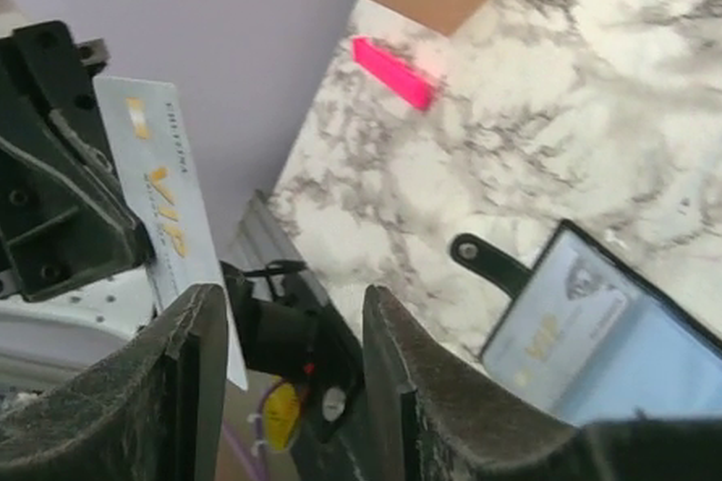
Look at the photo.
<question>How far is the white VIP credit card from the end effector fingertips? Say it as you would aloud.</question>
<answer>three inches</answer>
